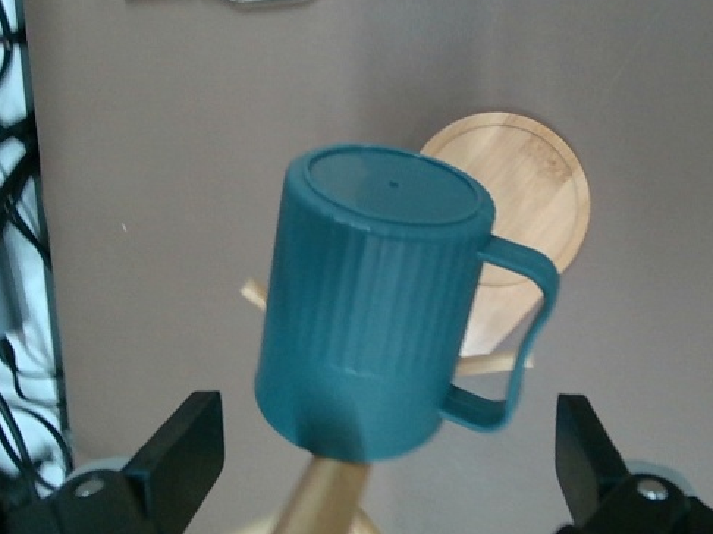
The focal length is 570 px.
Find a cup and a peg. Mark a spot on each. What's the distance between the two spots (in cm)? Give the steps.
Cup: at (368, 311), depth ~ 18.4 cm
Peg: at (319, 506), depth ~ 17.9 cm
Offset across the image ~ 6.3 cm
Depth offset = 18.4 - 17.9 = 0.5 cm
Total distance = sqrt(offset across the image**2 + depth offset**2) = sqrt(6.3**2 + 0.5**2) = 6.3 cm
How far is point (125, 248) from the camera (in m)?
0.459
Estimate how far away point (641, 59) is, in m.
0.417
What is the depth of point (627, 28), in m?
0.417
